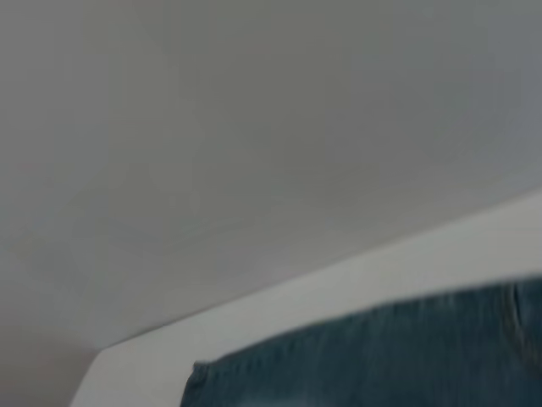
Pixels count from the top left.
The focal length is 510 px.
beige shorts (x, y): not visible
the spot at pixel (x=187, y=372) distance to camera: 0.605 m
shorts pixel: (x=380, y=357)
